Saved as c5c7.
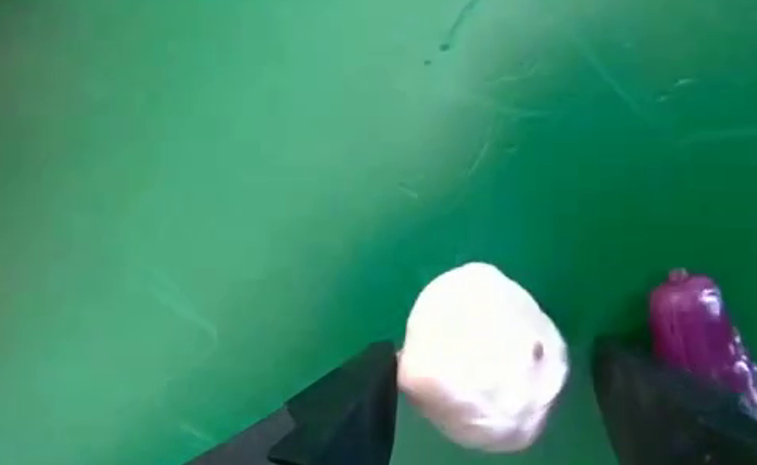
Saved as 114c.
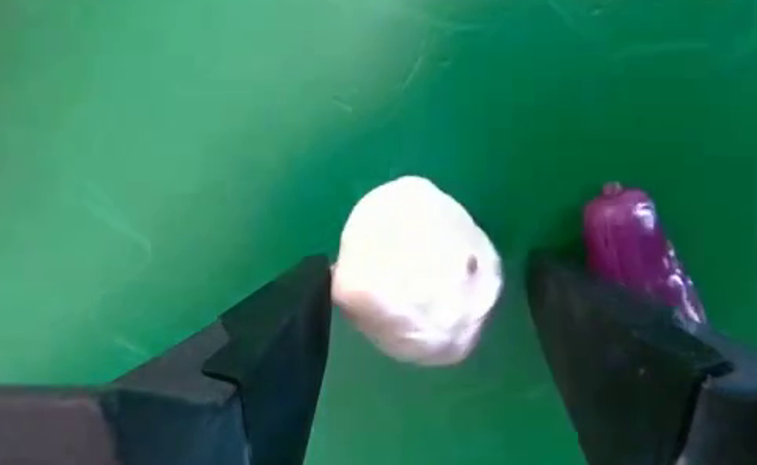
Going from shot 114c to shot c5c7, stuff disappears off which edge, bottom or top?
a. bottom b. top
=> a
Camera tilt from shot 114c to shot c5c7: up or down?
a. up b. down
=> a
